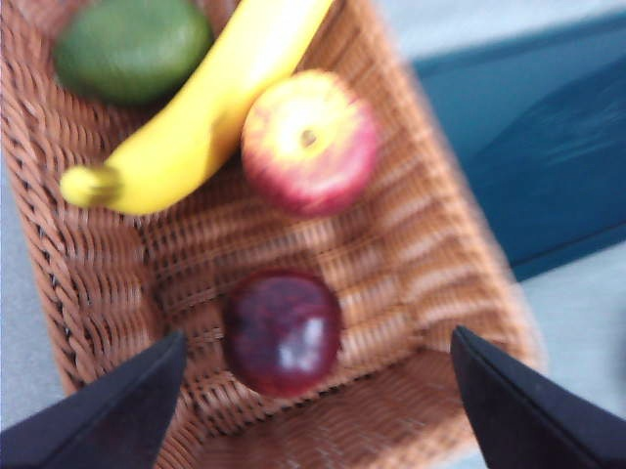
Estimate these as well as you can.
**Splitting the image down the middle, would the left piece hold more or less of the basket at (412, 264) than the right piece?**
less

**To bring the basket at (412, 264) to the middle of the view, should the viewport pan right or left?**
right

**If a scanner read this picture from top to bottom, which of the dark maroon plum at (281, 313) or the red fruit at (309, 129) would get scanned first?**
the red fruit

